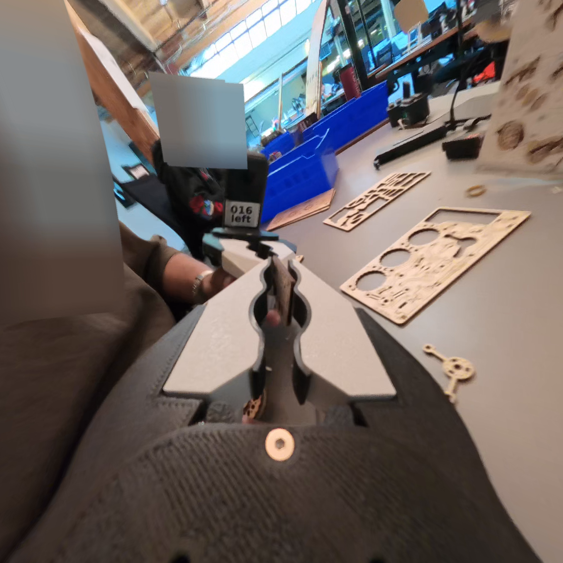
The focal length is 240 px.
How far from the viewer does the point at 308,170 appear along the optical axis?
53.8 cm

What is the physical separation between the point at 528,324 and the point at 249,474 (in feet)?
0.663

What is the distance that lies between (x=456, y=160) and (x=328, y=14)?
21.807ft

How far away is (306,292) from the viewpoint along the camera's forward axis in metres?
0.103

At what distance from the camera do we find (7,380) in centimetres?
16.9

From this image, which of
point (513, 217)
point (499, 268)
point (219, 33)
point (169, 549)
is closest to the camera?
point (169, 549)

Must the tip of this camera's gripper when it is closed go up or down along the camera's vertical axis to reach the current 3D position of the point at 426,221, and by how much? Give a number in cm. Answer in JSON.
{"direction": "up", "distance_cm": 6.0}

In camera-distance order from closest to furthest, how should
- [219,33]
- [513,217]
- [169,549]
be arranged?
[169,549], [513,217], [219,33]

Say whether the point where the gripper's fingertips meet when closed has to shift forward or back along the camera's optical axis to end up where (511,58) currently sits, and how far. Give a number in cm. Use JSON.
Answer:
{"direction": "forward", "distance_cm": 8.2}

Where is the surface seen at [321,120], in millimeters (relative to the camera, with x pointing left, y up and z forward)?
(-164, 660, 966)

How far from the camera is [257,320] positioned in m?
0.104

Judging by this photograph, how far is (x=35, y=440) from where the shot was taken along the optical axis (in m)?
0.165

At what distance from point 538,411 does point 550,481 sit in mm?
32

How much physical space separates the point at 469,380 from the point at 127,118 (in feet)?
7.335

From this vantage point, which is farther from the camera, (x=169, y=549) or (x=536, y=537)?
(x=536, y=537)

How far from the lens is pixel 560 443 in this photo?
0.371ft

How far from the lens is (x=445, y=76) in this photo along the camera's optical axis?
2181mm

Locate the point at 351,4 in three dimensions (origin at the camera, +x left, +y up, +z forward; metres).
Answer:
(-1.210, 4.765, 4.068)

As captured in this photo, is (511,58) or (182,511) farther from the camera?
(511,58)

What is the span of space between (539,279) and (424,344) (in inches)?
3.76

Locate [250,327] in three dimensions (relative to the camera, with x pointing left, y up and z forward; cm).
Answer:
(1.1, -1.6, 8.4)

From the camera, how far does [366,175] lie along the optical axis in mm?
526

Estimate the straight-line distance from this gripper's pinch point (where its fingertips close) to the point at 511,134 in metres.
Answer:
0.302

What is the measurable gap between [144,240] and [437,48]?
2.684 m

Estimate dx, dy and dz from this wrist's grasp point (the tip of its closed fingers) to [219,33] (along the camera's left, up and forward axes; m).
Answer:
(1.257, 5.028, 4.657)

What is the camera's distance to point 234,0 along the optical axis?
4.532 metres

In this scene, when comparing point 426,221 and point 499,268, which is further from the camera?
point 426,221
